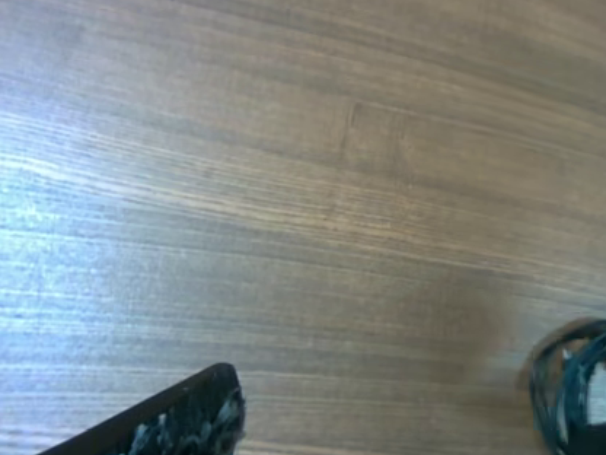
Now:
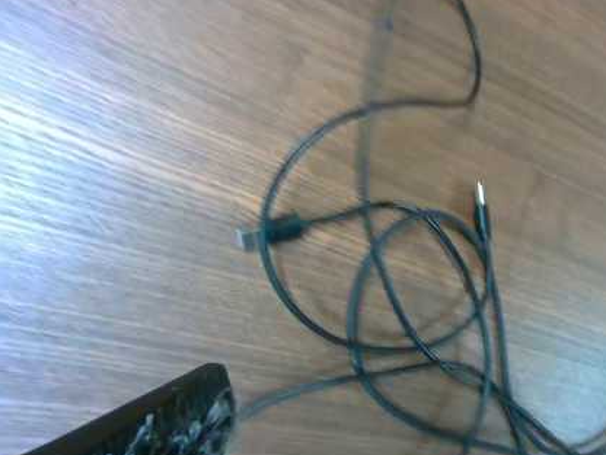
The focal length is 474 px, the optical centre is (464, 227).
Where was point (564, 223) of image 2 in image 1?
[395, 148]
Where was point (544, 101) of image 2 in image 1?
[356, 38]
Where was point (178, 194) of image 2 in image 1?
out of view
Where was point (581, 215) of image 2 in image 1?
[415, 137]
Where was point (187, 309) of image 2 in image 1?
out of view
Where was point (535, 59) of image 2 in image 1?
[341, 1]
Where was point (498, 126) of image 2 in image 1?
[305, 67]
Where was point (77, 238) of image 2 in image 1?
out of view
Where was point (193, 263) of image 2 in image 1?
out of view
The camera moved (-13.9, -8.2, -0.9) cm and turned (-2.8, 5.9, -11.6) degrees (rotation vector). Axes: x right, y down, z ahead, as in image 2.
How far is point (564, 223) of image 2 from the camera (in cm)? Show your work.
Match in image 1: (395, 148)
Lens distortion: small
With the camera's turn undone = (395, 148) rotated by (2.8, -5.9, 11.6) degrees = (364, 105)
Disparity in x = 364 − 564 = -200 px
Pixels from centre = 364 − 464 = -100 px
Depth = (focal length × move right − pixels from centre × move ahead) / disparity = (474 × (-13.9) − (-100) × (-0.9)) / (-200) = (-6588.6 − 90) / (-200) = -6678.6 / (-200) = 33.4 cm
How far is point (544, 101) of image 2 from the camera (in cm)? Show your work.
Match in image 1: (356, 38)
Lens distortion: small
With the camera's turn undone = (356, 38) rotated by (2.8, -5.9, 11.6) degrees = (346, -18)
Disparity in x = 346 − 544 = -198 px
Pixels from centre = 346 − 464 = -118 px
Depth = (focal length × move right − pixels from centre × move ahead) / disparity = (474 × (-13.9) − (-118) × (-0.9)) / (-198) = (-6588.6 − 106.2) / (-198) = -6694.8 / (-198) = 33.8 cm
